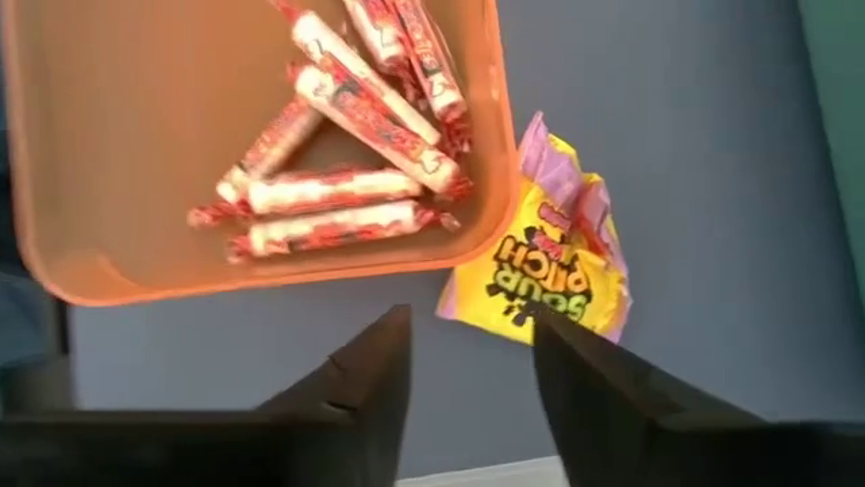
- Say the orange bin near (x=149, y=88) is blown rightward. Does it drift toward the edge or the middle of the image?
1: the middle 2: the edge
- 1
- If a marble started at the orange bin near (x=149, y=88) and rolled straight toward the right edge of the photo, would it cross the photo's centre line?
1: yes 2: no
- 1
